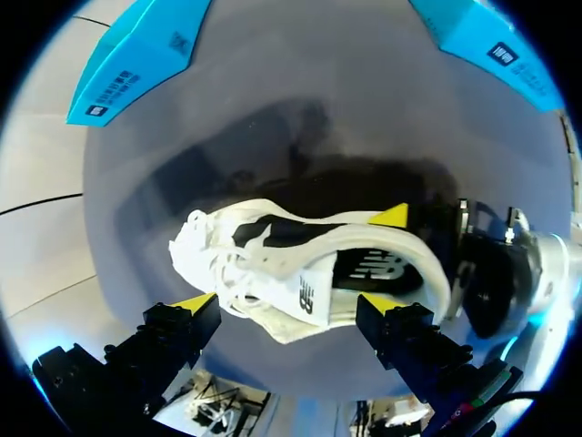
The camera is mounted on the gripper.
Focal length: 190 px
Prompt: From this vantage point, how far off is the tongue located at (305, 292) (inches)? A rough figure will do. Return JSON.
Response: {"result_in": 5}

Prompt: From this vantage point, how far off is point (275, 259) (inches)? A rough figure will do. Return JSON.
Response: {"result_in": 5}

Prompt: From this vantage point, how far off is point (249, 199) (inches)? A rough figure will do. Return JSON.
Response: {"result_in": 9}

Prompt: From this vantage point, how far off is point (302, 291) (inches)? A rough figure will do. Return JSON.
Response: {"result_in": 5}

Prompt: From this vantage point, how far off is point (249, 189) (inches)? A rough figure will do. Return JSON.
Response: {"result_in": 9}

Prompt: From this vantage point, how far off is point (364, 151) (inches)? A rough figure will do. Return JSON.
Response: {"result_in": 7}

